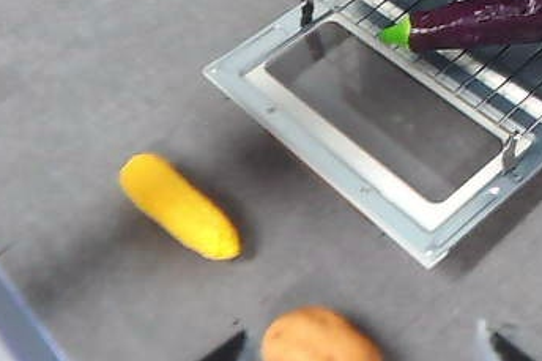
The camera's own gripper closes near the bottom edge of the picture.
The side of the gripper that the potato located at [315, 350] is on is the left.
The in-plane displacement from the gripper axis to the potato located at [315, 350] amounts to 1.5 in to the left and 7.7 in down.
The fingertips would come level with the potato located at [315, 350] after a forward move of 12.0 in.
